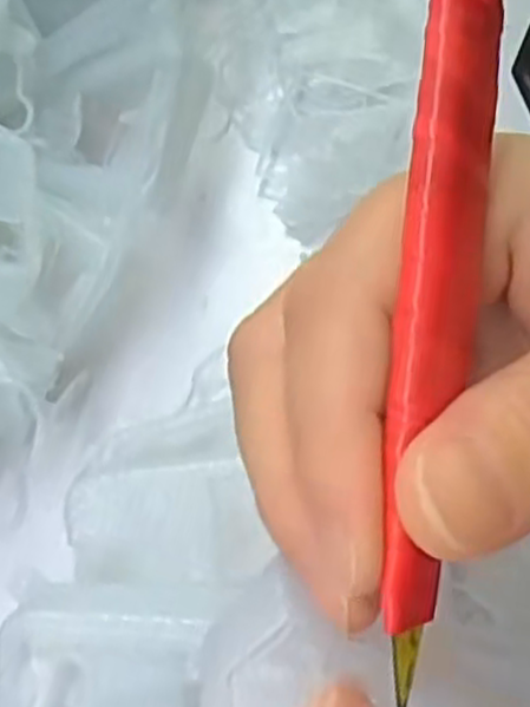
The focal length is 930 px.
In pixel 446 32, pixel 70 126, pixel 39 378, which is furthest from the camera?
pixel 70 126

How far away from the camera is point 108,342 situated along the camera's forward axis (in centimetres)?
30.3

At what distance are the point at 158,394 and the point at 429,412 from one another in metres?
0.18

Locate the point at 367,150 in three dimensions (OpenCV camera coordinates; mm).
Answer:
(36, -71, 317)

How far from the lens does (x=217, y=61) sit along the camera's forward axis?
1.190 ft

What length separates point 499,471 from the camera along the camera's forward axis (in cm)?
12.0

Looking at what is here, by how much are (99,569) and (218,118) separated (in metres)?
0.18

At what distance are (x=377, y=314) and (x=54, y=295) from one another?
0.16m

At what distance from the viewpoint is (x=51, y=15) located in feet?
1.04

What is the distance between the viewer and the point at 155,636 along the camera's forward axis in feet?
0.73

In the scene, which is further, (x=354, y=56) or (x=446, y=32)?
(x=354, y=56)

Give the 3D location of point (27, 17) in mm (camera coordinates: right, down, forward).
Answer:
(-80, -114, 309)

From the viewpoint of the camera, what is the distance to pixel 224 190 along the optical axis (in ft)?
1.11

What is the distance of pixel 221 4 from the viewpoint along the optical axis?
372 millimetres

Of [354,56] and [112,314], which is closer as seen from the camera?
[112,314]

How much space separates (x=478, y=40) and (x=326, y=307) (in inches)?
1.73

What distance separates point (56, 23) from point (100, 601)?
0.630 feet

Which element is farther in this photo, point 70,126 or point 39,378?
point 70,126

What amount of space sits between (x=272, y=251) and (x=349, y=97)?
0.07 m

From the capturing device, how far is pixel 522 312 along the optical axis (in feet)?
0.48

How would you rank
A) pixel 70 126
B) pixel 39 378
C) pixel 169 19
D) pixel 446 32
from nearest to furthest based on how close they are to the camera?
1. pixel 446 32
2. pixel 39 378
3. pixel 169 19
4. pixel 70 126

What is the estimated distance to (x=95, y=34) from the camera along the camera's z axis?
313mm

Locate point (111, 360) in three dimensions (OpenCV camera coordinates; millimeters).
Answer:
(-48, 1, 301)
